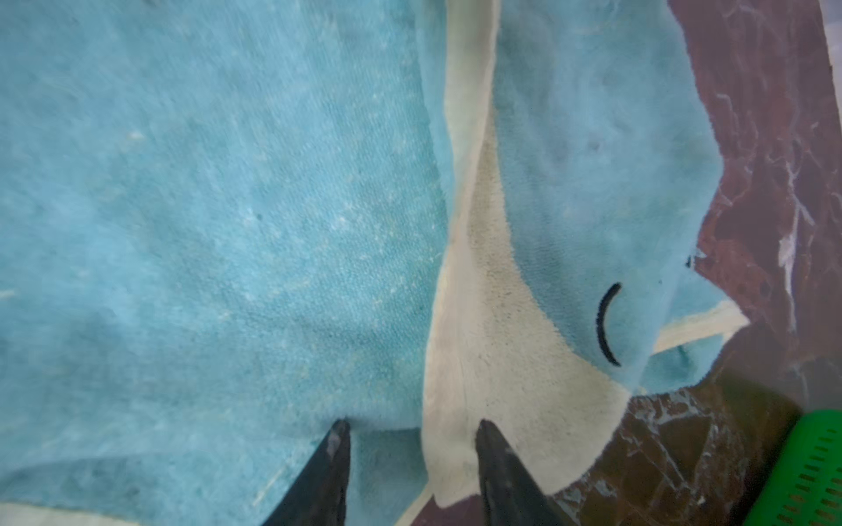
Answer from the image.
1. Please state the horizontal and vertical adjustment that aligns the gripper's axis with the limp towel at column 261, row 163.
1.9 in to the left, 2.8 in up
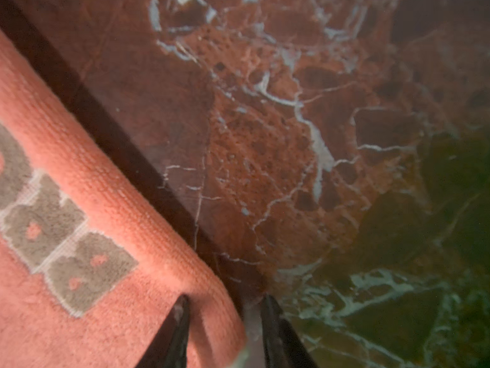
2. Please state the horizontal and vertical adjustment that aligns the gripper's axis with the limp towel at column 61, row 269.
2.6 in to the left, 0.7 in up
